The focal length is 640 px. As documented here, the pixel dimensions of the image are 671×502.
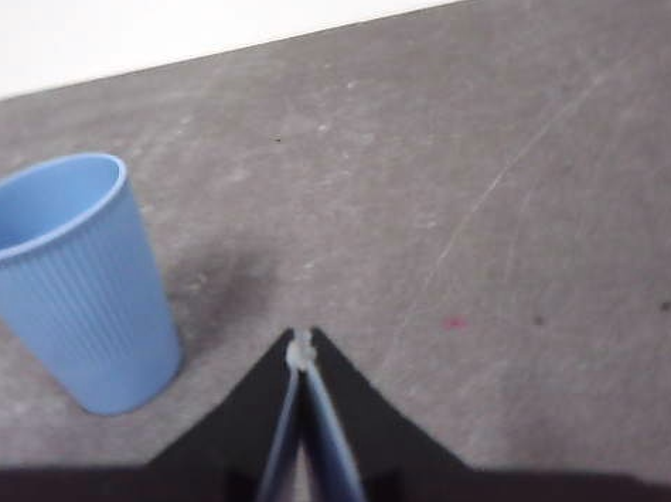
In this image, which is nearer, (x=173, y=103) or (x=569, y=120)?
(x=569, y=120)

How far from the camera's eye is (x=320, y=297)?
341 mm

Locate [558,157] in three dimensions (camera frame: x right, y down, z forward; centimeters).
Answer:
(13.3, -5.6, 38.9)

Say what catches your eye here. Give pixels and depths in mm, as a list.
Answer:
- cup (72, 280): 257 mm

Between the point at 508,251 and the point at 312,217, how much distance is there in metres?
0.128

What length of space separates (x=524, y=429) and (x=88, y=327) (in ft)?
0.596

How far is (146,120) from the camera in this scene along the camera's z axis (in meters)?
0.623

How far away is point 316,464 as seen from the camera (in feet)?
0.353

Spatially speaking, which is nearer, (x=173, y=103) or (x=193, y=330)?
(x=193, y=330)

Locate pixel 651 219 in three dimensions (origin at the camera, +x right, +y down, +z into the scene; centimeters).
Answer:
(15.6, -1.6, 32.4)

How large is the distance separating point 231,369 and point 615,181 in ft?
0.750

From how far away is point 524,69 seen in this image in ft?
1.637

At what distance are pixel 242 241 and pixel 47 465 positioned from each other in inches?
6.64

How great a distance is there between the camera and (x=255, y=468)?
79mm

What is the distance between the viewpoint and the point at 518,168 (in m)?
0.390

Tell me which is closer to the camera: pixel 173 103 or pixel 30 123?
pixel 173 103

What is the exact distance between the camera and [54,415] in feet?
1.042

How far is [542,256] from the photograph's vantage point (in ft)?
1.060
